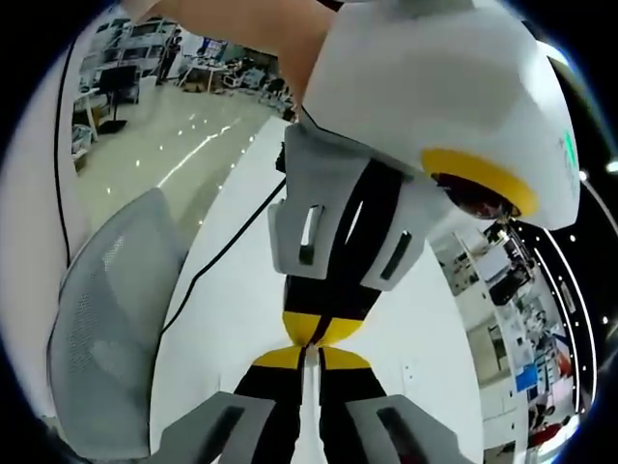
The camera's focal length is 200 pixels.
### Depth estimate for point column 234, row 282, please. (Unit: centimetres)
39.6 centimetres, roughly.

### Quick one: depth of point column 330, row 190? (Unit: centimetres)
Maybe 7.2 centimetres.

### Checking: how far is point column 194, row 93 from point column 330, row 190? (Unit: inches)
Close to 229.2 inches.

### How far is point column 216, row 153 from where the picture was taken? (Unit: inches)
It's roughly 91.3 inches from the lens.

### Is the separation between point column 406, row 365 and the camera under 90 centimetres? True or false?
true

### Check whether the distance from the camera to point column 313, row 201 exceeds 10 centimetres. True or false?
false

